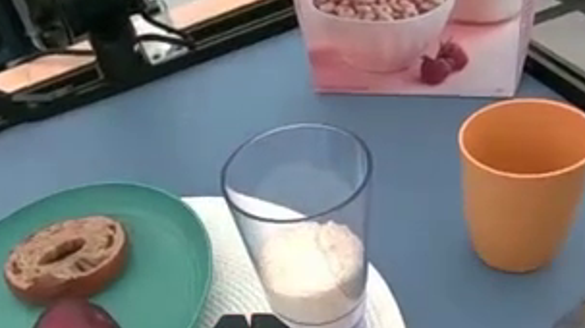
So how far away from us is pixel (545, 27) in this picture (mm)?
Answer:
2339 mm
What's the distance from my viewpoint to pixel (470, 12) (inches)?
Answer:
22.8 in
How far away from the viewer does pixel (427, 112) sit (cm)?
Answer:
62.2 cm
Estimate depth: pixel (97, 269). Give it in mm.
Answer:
475 mm
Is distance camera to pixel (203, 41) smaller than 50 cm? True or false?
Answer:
false
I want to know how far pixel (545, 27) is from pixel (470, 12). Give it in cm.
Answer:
192.1 cm
